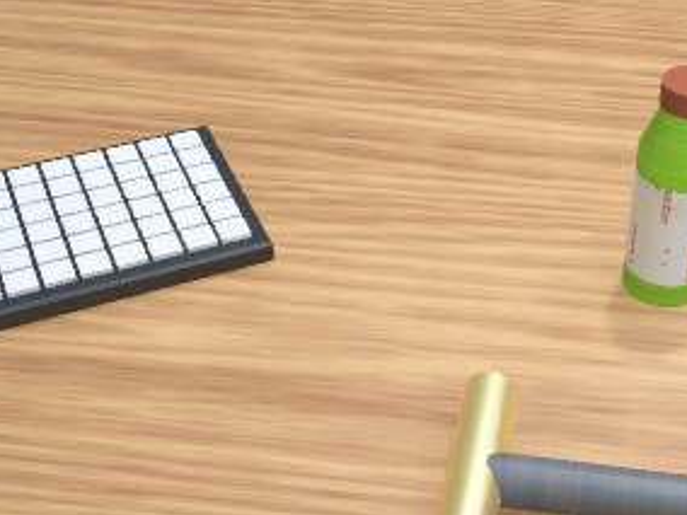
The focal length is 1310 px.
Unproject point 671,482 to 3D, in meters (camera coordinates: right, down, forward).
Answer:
(0.144, 0.099, 0.562)

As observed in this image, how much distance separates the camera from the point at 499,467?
574mm

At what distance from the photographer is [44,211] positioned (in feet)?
2.465

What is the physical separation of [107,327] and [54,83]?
255 mm

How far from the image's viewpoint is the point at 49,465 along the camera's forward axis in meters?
0.624

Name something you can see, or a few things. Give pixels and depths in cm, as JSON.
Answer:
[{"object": "bottle", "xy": [676, 189], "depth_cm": 64.3}]

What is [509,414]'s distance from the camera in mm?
606

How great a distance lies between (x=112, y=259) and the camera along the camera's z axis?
28.33 inches

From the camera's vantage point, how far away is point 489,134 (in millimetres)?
828

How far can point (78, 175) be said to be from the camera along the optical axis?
783mm

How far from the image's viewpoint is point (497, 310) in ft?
2.280

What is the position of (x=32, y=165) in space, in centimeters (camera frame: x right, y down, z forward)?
(-18.1, -5.4, 79.2)
